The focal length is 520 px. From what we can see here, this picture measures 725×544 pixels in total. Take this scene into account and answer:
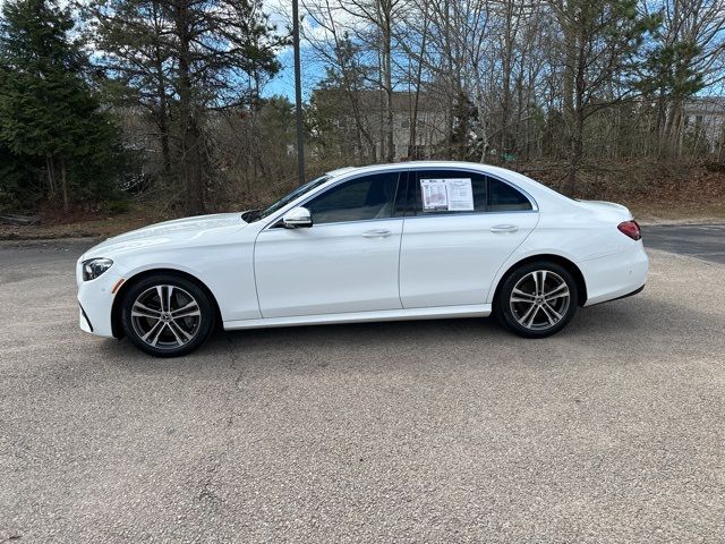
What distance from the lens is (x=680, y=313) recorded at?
545 cm

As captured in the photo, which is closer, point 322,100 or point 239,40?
point 239,40

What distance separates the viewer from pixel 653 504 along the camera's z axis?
2492mm

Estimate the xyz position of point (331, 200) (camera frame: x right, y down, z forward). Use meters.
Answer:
(-0.27, -0.63, 4.54)

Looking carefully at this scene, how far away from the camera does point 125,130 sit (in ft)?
50.2

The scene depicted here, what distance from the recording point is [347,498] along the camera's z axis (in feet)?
8.52

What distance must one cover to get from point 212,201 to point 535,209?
11263 mm

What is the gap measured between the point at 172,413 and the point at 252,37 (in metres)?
11.0

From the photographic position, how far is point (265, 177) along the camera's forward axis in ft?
55.6

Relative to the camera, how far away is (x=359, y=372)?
409cm

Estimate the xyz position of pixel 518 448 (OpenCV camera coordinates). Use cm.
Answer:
(90, 101, 300)

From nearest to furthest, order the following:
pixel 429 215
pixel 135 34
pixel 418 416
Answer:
pixel 418 416, pixel 429 215, pixel 135 34

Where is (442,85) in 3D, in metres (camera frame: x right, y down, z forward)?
(2.82, -6.59, 18.42)

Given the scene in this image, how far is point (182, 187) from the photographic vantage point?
14070mm

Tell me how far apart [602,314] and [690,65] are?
47.0 feet

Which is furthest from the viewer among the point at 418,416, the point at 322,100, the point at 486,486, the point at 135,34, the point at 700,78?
the point at 322,100

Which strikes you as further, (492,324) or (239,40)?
(239,40)

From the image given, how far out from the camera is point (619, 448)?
9.77 ft

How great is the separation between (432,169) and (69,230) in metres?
11.5

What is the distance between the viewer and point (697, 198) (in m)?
18.3

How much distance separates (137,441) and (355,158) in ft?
61.1

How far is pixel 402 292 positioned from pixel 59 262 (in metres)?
7.64

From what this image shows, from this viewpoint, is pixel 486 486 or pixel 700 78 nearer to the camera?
pixel 486 486
